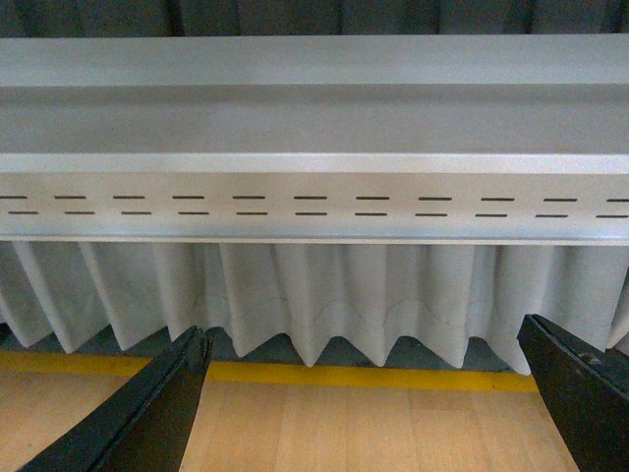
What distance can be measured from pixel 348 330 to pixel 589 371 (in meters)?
0.72

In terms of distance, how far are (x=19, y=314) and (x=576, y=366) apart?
980 millimetres

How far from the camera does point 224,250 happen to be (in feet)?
2.38

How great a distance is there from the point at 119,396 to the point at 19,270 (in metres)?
0.93

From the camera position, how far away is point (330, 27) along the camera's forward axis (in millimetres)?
566

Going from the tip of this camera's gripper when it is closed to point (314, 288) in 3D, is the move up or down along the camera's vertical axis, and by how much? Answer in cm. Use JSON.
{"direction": "down", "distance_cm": 7.1}

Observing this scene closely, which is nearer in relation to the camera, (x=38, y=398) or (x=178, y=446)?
(x=178, y=446)

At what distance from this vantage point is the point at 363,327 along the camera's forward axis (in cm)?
78.2

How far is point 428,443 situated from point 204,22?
0.77 m

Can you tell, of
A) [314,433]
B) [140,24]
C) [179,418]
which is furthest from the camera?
[314,433]

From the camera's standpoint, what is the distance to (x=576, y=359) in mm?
79

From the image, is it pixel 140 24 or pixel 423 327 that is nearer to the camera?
pixel 140 24

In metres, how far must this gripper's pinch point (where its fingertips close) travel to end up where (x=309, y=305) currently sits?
0.68

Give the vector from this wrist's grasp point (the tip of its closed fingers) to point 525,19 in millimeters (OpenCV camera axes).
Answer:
(287, -333, 442)

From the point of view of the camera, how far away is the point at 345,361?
800mm

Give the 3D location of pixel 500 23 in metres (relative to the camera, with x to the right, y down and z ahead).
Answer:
(0.259, -0.303, 0.540)

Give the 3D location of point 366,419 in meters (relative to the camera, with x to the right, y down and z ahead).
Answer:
(0.095, 0.331, 0.722)

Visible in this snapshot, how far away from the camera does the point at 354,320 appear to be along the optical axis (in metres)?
0.80

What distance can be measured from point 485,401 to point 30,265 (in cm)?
91.8

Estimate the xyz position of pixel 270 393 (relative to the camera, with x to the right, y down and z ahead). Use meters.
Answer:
(-0.084, 0.293, 0.747)

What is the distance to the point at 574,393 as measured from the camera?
0.08m

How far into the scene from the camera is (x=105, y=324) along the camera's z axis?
786 mm

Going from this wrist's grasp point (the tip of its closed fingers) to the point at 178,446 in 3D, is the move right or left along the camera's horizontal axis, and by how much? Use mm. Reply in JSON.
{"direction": "left", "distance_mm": 38}

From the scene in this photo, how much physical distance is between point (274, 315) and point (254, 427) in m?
0.21

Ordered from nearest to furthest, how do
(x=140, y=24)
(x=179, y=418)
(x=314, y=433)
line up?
1. (x=179, y=418)
2. (x=140, y=24)
3. (x=314, y=433)

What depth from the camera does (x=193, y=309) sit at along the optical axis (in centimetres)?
79.6
